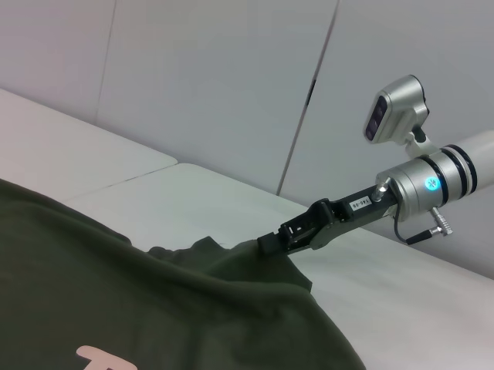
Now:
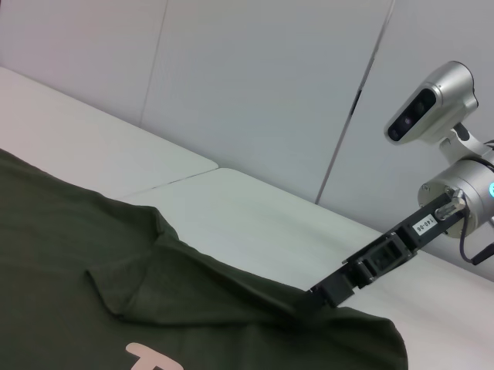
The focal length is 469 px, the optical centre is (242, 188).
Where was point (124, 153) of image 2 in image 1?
[78, 151]
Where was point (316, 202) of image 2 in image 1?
[277, 193]
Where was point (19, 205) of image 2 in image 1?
out of view
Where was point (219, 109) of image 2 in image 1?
[176, 104]
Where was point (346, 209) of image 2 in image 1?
[306, 199]
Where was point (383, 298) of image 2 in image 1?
[342, 284]
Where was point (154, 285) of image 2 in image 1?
[108, 285]
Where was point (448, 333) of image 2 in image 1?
[406, 315]
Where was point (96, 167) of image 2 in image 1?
[47, 168]
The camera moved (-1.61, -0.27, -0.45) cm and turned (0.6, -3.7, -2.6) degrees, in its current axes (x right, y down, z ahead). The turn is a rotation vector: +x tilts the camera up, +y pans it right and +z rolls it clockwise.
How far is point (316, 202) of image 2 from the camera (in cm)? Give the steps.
In image 1: (277, 193)
Lens distortion: small
With the camera's turn undone = (277, 193) rotated by (-0.6, 3.7, 2.6) degrees = (307, 200)
Parallax in x = 307 - 316 = -9 px, too small to triangulate
Depth by eye: about 81.8 cm
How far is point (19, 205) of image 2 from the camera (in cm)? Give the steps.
In image 1: out of view, so can't triangulate
Depth by eye: about 50.0 cm
